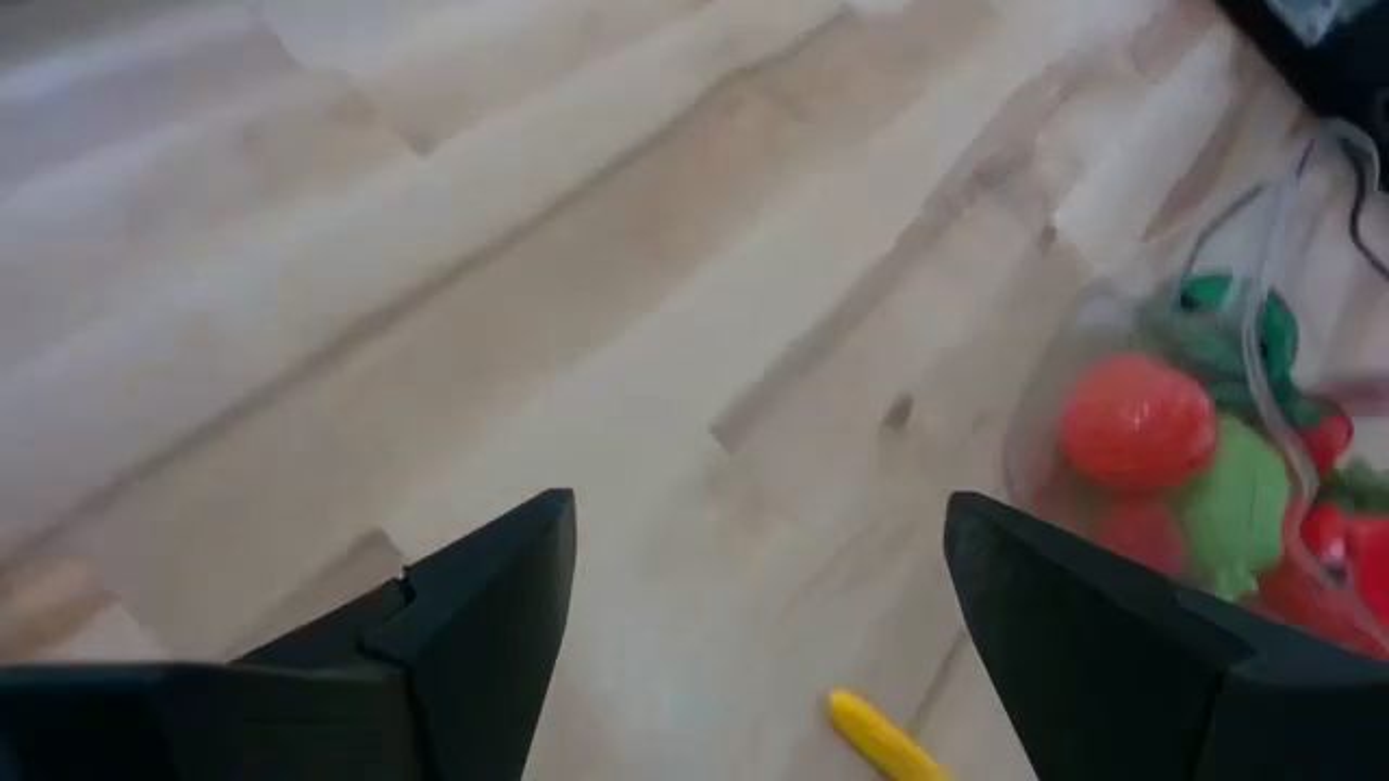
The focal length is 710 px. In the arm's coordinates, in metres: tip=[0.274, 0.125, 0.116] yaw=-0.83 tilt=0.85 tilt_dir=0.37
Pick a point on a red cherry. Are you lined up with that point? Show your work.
Red cherry: pixel (1140, 411)
Spot straight below the gripper: (589, 612)
Error right in the picture ~ 0.193 m
Error up in the picture ~ 0.076 m
Picture right, in the arm's axes = (cos(yaw), sin(yaw)) = (cos(-0.83), sin(-0.83)) = (0.675, -0.738)
Picture up, in the arm's axes = (-sin(yaw), cos(yaw)) = (0.738, 0.675)
Move = error right * picture right + error up * picture up = 0.193 * (0.675, -0.738) + 0.076 * (0.738, 0.675) = (0.186, -0.091) m
New position = tip + move = (0.274, 0.125) + (0.186, -0.091) = (0.460, 0.034) m
Length of the move = sqrt(0.186**2 + (-0.091)**2) = 0.207 m
Lined up (within 0.02 m)? 0.207 >= 0.02, so no
